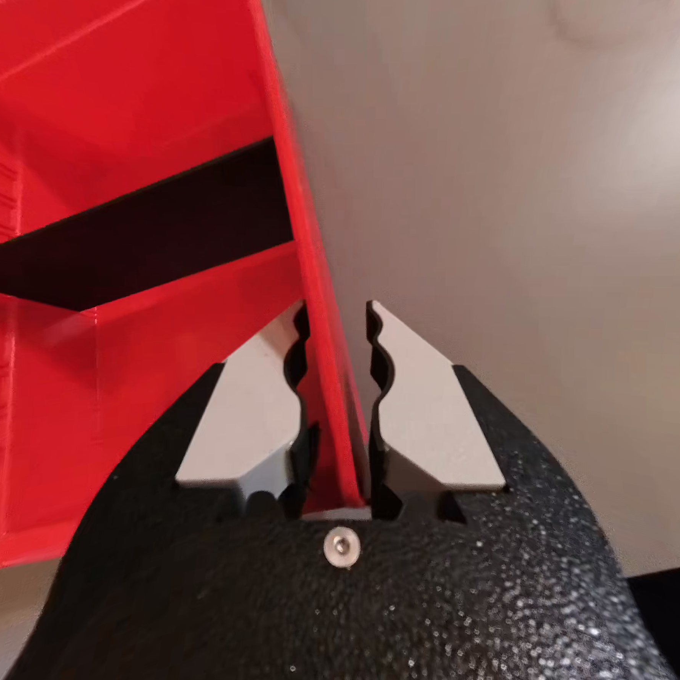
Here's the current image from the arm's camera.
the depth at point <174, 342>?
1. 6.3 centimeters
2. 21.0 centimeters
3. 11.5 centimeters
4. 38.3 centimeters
2

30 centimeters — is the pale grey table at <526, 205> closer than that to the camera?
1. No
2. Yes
2

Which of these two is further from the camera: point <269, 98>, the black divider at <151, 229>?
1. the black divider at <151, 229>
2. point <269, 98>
1

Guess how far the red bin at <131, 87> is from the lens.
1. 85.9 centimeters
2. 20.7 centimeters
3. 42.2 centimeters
2

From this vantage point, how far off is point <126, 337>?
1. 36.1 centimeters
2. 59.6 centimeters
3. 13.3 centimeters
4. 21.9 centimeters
4

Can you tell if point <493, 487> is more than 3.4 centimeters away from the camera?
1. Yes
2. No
1

